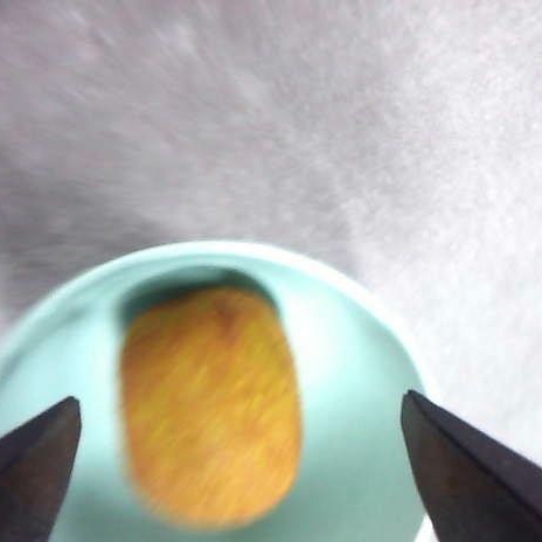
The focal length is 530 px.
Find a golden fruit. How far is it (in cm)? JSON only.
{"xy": [213, 403], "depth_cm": 14.3}
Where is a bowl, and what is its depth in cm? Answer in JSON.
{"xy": [363, 468], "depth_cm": 19.5}
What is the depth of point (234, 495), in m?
0.15
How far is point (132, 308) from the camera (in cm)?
17.4
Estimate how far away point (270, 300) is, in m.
0.18
